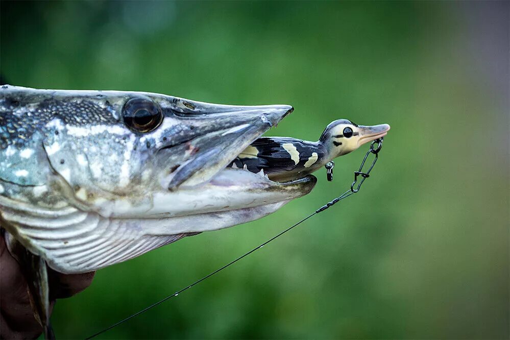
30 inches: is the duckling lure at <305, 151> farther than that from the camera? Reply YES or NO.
NO
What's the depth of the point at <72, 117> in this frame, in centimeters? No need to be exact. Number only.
34
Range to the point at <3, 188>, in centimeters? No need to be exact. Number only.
34
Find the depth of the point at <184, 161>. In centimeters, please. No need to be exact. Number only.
34
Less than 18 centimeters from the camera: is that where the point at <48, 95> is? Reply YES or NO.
NO
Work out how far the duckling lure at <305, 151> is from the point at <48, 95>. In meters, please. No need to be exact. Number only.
0.11
